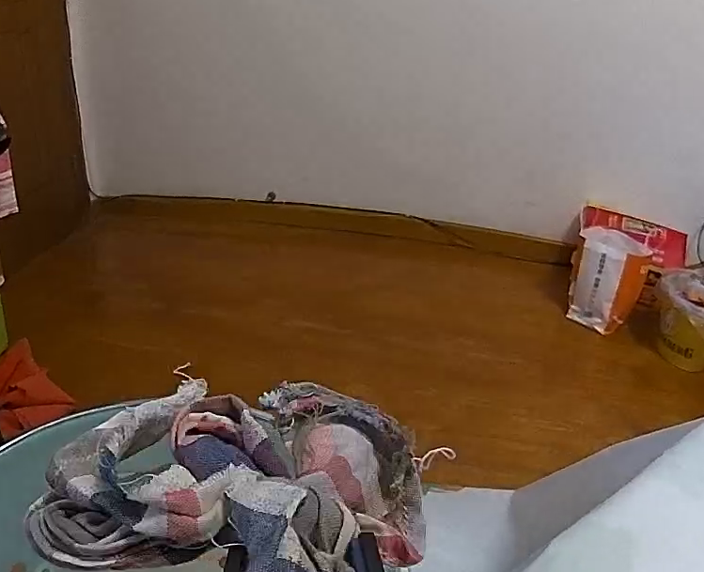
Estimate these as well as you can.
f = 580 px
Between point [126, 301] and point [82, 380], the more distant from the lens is point [126, 301].
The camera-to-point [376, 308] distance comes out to 161 cm.
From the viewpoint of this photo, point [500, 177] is 190 cm away.
